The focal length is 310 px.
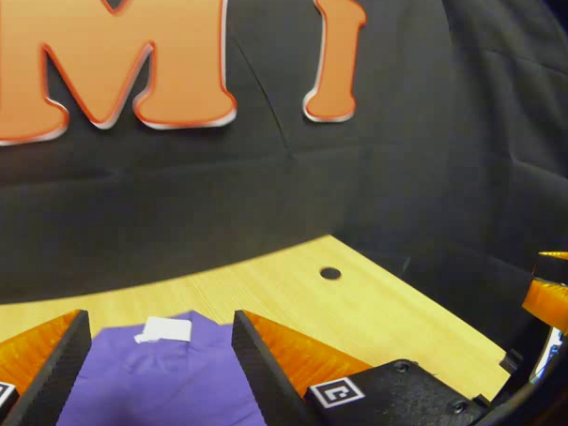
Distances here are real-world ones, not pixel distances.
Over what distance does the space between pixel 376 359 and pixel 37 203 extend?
2.201ft

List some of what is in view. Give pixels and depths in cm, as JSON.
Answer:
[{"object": "wooden counter", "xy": [389, 311], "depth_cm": 62.9}, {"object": "white tag", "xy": [163, 329], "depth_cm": 49.0}, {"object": "purple shirt", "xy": [163, 415], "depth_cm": 31.9}, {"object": "black cloth wall", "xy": [127, 199], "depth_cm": 43.6}]

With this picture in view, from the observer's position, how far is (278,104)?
18.65 inches

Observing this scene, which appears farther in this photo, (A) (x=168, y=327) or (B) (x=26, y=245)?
(A) (x=168, y=327)

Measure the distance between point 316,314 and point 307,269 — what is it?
6.81 inches

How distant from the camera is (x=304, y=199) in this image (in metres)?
0.687

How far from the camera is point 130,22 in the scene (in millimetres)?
272

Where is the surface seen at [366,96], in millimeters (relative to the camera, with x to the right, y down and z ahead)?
(196, -265, 585)

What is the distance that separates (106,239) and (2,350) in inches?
17.65

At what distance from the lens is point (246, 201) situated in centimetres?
59.2

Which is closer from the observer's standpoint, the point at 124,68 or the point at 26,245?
the point at 124,68

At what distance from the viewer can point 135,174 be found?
41.4cm

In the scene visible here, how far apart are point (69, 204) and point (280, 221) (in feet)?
1.475

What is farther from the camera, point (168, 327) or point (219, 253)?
point (219, 253)

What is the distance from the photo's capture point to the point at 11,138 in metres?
0.261

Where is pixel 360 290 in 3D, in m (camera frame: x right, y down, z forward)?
(0.198, 0.206, 0.701)

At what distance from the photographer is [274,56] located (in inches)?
16.45

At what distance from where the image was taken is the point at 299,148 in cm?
57.3
